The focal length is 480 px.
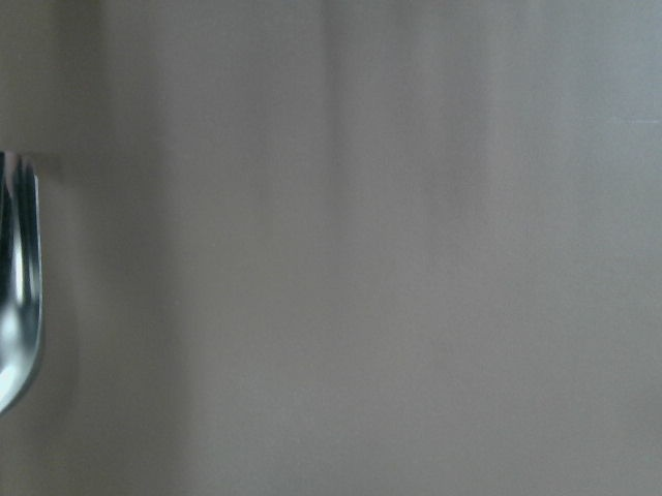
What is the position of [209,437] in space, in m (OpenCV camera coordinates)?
(-0.073, 0.113, 0.283)

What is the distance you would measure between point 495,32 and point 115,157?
0.232 metres

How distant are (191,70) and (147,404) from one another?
19.4 centimetres

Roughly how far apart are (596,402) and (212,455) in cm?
23.8

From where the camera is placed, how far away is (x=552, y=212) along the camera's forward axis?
0.951 feet

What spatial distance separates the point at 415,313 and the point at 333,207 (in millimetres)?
81

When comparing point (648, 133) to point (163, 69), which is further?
point (648, 133)

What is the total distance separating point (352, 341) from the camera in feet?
0.938

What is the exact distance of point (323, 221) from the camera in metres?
0.281

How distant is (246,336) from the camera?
0.923 feet

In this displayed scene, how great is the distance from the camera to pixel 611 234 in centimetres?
29.3

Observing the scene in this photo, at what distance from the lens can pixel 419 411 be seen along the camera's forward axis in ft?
0.956

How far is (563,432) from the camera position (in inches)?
11.75

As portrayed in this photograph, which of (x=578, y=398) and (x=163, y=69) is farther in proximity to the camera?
(x=578, y=398)

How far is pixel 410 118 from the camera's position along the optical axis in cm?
28.1

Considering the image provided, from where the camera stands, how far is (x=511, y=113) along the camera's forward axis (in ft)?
0.934

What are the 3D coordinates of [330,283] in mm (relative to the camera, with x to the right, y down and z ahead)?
(-1, 22, 283)

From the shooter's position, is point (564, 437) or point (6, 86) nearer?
point (6, 86)

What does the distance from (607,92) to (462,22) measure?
9.8 cm

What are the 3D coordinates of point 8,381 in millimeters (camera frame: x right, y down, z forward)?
(-162, 68, 239)

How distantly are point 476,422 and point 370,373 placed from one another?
73 mm
